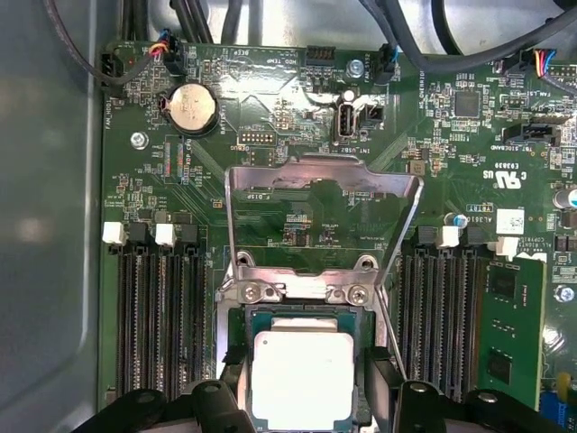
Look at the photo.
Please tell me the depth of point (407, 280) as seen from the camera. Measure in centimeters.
16.0 cm
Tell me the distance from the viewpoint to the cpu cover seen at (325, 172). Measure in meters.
0.160 m
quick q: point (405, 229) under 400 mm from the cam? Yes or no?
Yes
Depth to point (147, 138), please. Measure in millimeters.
156 mm
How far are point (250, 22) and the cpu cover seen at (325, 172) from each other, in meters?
0.084 m
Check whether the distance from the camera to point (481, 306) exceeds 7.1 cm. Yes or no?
Yes
